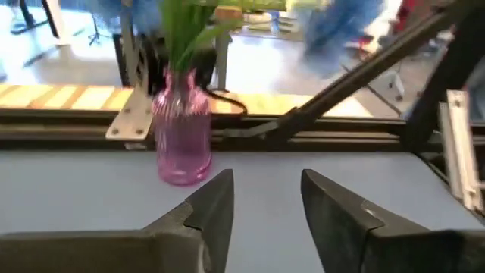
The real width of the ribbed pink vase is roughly 6.1 cm.
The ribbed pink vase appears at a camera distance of 24.9 cm.
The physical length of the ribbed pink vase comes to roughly 12.5 cm.
